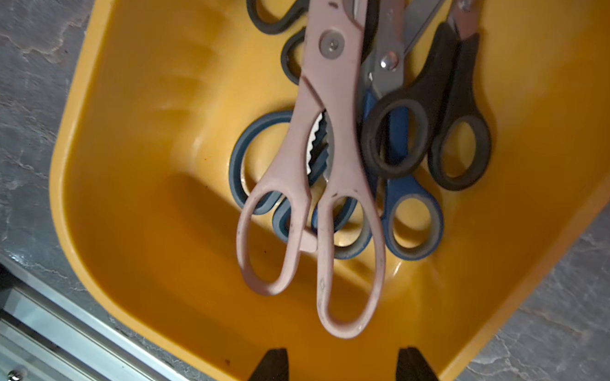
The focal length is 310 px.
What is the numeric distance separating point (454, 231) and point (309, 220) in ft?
0.24

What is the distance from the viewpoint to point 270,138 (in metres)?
0.17

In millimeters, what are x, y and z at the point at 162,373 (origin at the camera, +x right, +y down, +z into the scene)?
(-97, 119, 226)

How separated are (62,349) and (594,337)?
349mm

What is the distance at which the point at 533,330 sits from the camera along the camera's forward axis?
167 millimetres

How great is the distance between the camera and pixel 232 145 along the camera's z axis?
0.17 meters

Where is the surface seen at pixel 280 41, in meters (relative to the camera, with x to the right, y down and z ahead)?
(-0.011, -0.068, 0.155)

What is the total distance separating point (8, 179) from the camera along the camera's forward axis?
210 mm

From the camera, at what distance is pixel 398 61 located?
0.14 m

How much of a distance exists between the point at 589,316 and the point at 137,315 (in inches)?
9.09

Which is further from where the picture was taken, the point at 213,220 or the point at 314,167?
the point at 213,220

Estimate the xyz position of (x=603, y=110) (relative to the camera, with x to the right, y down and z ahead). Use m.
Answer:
(0.104, -0.026, 0.097)

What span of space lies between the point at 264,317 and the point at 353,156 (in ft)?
0.29

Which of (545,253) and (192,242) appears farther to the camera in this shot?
(192,242)

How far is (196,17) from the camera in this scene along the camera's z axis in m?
0.14

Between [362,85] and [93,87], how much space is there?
10.4cm

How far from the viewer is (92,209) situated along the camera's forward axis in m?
0.13

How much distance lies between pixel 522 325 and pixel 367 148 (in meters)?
0.14

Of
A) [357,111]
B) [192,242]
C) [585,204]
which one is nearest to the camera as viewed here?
[585,204]

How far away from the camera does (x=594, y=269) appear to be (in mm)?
152

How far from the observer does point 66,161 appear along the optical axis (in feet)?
0.39

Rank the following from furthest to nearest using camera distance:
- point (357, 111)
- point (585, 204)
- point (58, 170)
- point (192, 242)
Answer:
point (192, 242), point (357, 111), point (58, 170), point (585, 204)

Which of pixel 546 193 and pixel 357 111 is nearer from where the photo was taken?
pixel 546 193
